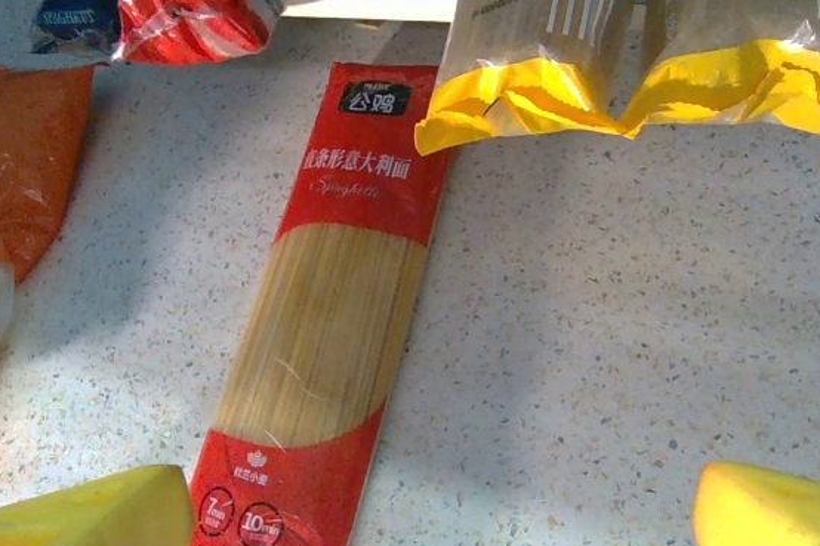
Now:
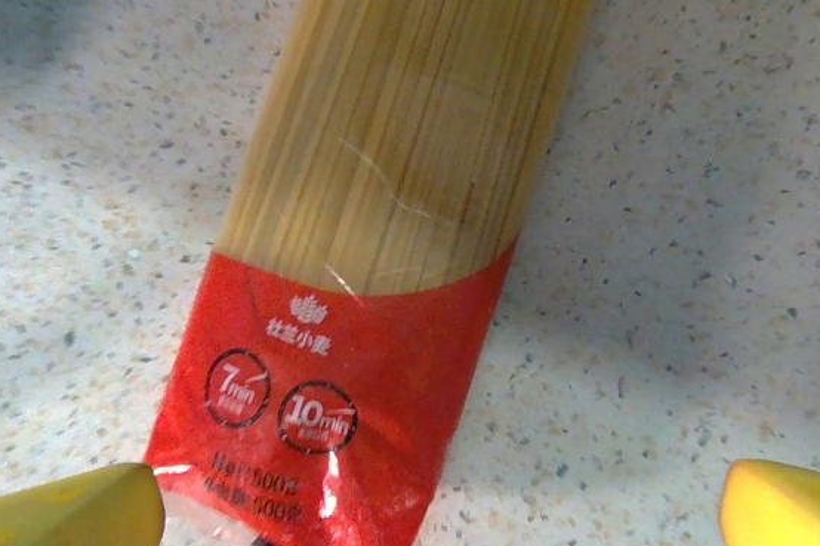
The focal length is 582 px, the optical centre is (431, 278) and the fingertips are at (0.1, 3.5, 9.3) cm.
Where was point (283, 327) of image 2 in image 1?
[243, 471]
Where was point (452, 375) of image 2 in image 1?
[344, 494]
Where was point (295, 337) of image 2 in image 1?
[248, 476]
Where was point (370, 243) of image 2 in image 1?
[292, 417]
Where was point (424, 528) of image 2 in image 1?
out of view
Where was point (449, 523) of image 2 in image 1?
out of view
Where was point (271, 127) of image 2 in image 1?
[243, 351]
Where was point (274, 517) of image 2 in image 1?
out of view
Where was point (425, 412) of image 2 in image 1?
[326, 518]
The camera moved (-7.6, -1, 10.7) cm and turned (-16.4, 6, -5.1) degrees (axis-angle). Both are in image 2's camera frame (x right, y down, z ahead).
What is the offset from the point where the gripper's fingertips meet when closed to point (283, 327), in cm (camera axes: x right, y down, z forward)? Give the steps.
In image 1: (243, 471)
Lens distortion: small
Corrected for the turn = (243, 471) rotated by (16.4, -6, 5.1) degrees = (175, 282)
Disparity in x = 175 - 283 = -108 px
Pixels from centre = 175 - 431 = -256 px
Depth = (focal length * move right - pixels from centre * move ahead) / disparity = (582 * (-7.6) - (-256) * 10.7) / (-108) = (-4423.2 - (-2739.2)) / (-108) = -1684 / (-108) = 15.6 cm
Right of the camera = (x - centre x) * depth / focal length = (283 - 431) * 15.6 / 582 = -4.0 cm
Down from the camera = (y - centre y) * depth / focal length = (327 - 278) * 15.6 / 582 = 1.3 cm
From the fingertips = (right, down, depth) - fingertips = (-4.0, 1.3, 15.6) - (0.1, 3.5, 9.3) = (-4.1, -2.2, 6.3) cm
Between the fingers? no
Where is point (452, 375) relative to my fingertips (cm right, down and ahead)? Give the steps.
In image 1: (344, 494)
Lens distortion: small
Corrected for the turn = (344, 494) rotated by (16.4, -6, 5.1) degrees = (276, 310)
Disparity in x = 276 - 452 = -176 px
Pixels from centre = 276 - 431 = -155 px
Depth = (focal length * move right - pixels from centre * move ahead) / disparity = (582 * (-7.6) - (-155) * 10.7) / (-176) = (-4423.2 - (-1658.5)) / (-176) = -2764.7 / (-176) = 15.7 cm
Right of the camera = (x - centre x) * depth / focal length = (452 - 431) * 15.7 / 582 = 0.6 cm
Down from the camera = (y - centre y) * depth / focal length = (375 - 278) * 15.7 / 582 = 2.6 cm
From the fingertips = (right, down, depth) - fingertips = (0.6, 2.6, 15.7) - (0.1, 3.5, 9.3) = (0.5, -0.9, 6.4) cm
Between the fingers? no
